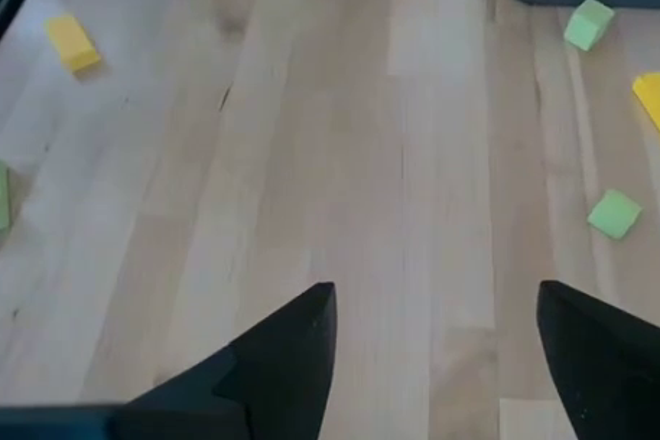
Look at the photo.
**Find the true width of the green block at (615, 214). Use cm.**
3.1

